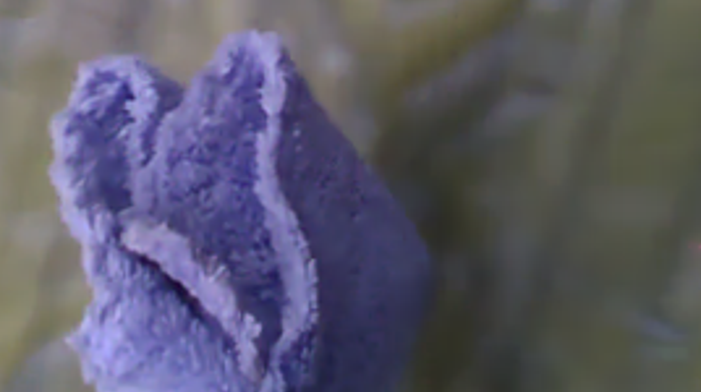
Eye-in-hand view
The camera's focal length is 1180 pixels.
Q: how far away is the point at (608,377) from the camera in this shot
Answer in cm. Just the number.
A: 43.3
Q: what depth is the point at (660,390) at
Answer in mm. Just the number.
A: 435
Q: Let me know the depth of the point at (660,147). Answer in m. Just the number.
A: 0.415
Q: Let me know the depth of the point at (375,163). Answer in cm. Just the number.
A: 40.7
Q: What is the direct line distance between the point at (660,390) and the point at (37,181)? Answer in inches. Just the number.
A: 9.1
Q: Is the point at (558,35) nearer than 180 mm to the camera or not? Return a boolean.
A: false
